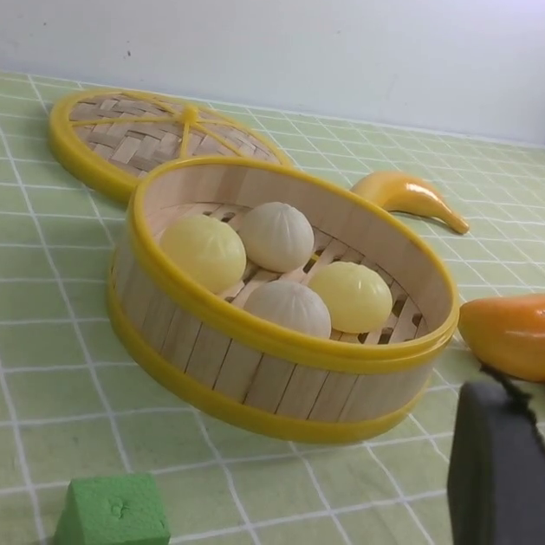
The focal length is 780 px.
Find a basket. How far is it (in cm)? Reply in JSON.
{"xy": [301, 387], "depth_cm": 41.9}
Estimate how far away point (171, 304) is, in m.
0.425
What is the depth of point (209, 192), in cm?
57.6
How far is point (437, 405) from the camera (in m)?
0.514
